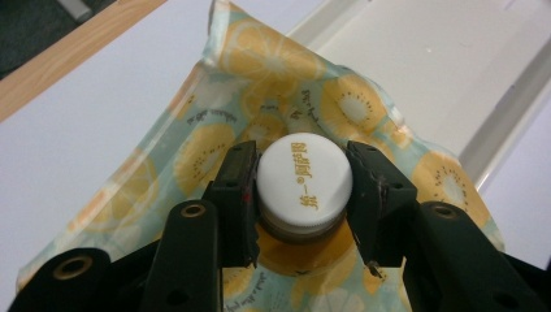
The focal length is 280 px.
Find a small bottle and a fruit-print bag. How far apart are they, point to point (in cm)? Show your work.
Small bottle: pixel (304, 172), depth ≈ 9.3 cm
Fruit-print bag: pixel (263, 91), depth ≈ 16.8 cm
Difference in the image plane ≈ 4.7 cm
Depth difference = 16.8 - 9.3 = 7.5 cm
Distance = √(difference in the image plane² + depth difference²) = √(4.7² + 7.5²) = 8.9 cm
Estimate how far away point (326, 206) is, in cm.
8.8
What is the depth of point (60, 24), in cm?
113.7
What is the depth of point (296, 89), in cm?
16.7
